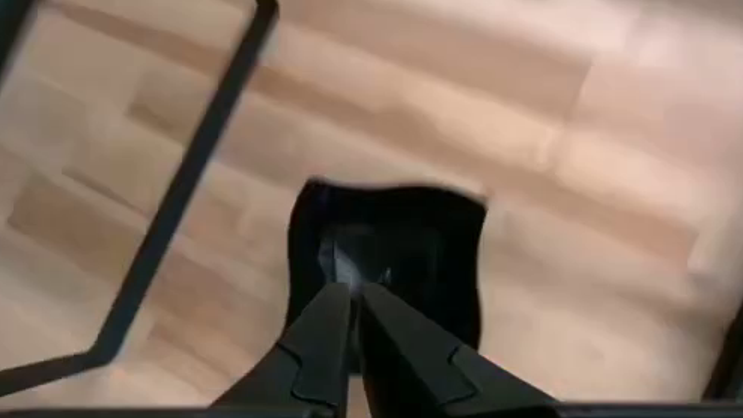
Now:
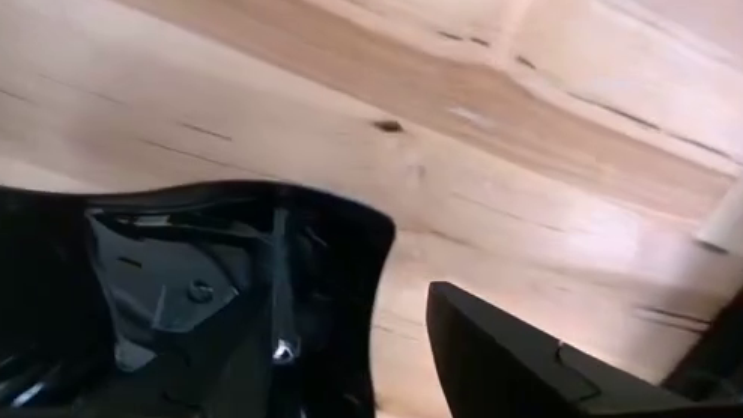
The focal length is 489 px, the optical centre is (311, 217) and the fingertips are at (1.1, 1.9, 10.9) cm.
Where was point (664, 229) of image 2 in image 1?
[664, 263]
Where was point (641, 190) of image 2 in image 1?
[639, 237]
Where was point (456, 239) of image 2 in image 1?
[537, 259]
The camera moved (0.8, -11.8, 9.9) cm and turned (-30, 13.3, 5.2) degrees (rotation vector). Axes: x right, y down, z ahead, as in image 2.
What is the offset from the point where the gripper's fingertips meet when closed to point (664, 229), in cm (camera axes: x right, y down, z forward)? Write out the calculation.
In image 1: (664, 263)
Lens distortion: small
With the camera's turn undone = (664, 263) rotated by (30, -13.3, -5.2) degrees = (530, -24)
Disparity in y = -24 - 229 = -253 px
Pixels from centre = -24 - 217 = -241 px
Depth = (focal length * move down - pixels from centre * move ahead) / disparity = (489 * (-11.8) - (-241) * 9.9) / (-253) = (-5770.2 - (-2385.9)) / (-253) = -3384.3 / (-253) = 13.4 cm
Right of the camera = (x - centre x) * depth / focal length = (664 - 311) * 13.4 / 489 = 9.7 cm
Down from the camera = (y - centre y) * depth / focal length = (229 - 217) * 13.4 / 489 = 0.3 cm
From the fingertips = (right, down, depth) - fingertips = (9.7, 0.3, 13.4) - (1.1, 1.9, 10.9) = (8.6, -1.6, 2.5) cm
Between the fingers? no
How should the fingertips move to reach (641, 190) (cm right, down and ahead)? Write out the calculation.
In image 1: (639, 237)
Lens distortion: small
With the camera's turn undone = (639, 237) rotated by (30, -13.3, -5.2) degrees = (513, -52)
Disparity in y = -52 - 190 = -242 px
Pixels from centre = -52 - 217 = -269 px
Depth = (focal length * move down - pixels from centre * move ahead) / disparity = (489 * (-11.8) - (-269) * 9.9) / (-242) = (-5770.2 - (-2663.1)) / (-242) = -3107.1 / (-242) = 12.8 cm
Right of the camera = (x - centre x) * depth / focal length = (641 - 311) * 12.8 / 489 = 8.6 cm
Down from the camera = (y - centre y) * depth / focal length = (190 - 217) * 12.8 / 489 = -0.7 cm
From the fingertips = (right, down, depth) - fingertips = (8.6, -0.7, 12.8) - (1.1, 1.9, 10.9) = (7.5, -2.6, 1.9) cm
Between the fingers? no
